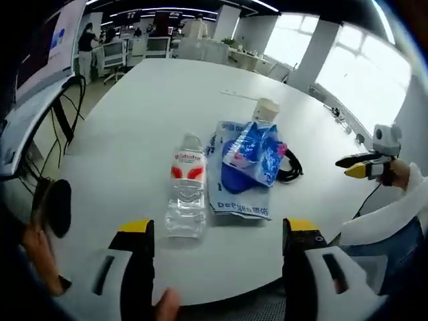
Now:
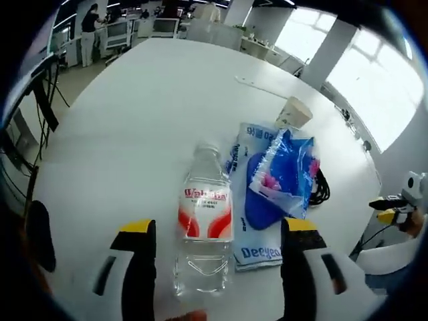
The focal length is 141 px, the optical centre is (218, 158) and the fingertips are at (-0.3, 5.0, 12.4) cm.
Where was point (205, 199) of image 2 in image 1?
[187, 158]
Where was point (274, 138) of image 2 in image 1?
[243, 129]
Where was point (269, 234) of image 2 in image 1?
[242, 198]
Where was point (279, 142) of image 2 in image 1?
[247, 131]
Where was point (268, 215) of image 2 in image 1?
[239, 181]
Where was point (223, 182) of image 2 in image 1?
[199, 151]
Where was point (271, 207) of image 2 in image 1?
[241, 175]
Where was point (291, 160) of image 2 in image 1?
[257, 143]
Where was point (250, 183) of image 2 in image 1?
[223, 158]
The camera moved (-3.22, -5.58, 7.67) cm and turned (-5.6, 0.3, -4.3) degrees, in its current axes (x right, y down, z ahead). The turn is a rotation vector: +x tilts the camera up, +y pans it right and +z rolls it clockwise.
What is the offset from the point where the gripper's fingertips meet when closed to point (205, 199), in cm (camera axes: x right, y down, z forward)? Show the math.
Same point in image 1: (187, 158)
Lens distortion: small
Without the rotation = (187, 158) rotated by (5.6, -0.3, 4.3) degrees = (187, 142)
Parallax in y = 142 − 199 = -57 px
Pixels from centre = 142 − 158 = -16 px
Depth = (focal length × move down − pixels from centre × move ahead) / parallax = (141 × (-5.58) − (-16) × 7.67) / (-57) = (-786.78 − (-122.72)) / (-57) = -664.06 / (-57) = 11.7 cm
Right of the camera = (x − centre x) × depth / focal length = (205 − 218) × 11.7 / 141 = -1.1 cm
Down from the camera = (y − centre y) × depth / focal length = (199 − 158) × 11.7 / 141 = 3.4 cm
From the fingertips = (right, down, depth) − fingertips = (-1.1, 3.4, 11.7) − (-0.3, 5.0, 12.4) = (-0.8, -1.6, -0.7) cm
Is that point where the fingertips would close? maybe
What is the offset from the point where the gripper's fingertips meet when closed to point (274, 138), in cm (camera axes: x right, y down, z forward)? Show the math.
Same point in image 1: (243, 129)
Lens distortion: too large to triangulate
Depth ≈ 22.2 cm
Right of the camera ≈ 9.4 cm
Down from the camera ≈ -3.5 cm
From the fingertips = (right, down, depth) − fingertips = (9.4, -3.5, 22.2) − (-0.3, 5.0, 12.4) = (9.7, -8.5, 9.8) cm
Is that point where the fingertips would close? no
